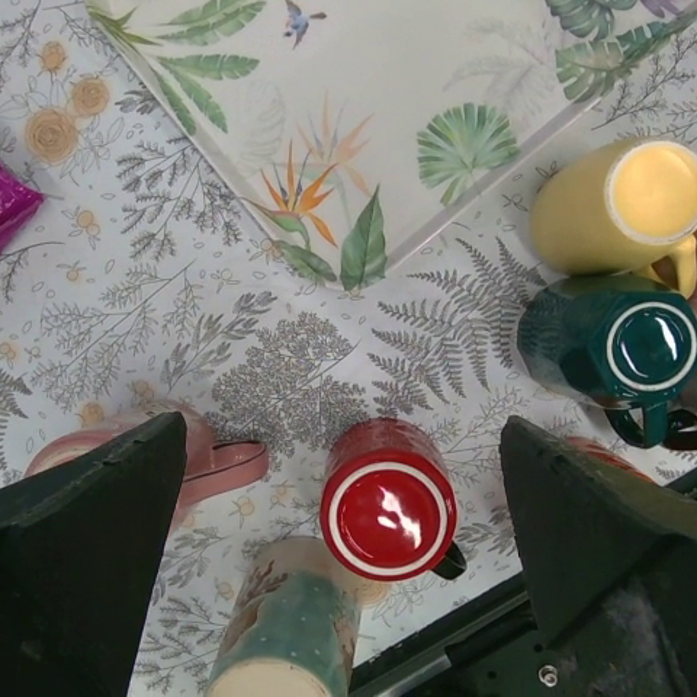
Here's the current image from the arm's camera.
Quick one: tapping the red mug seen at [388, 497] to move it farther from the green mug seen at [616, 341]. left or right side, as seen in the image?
right

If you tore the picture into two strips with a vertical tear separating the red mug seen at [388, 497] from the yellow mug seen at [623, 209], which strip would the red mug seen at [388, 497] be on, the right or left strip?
left

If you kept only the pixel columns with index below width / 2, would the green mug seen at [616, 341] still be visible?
no

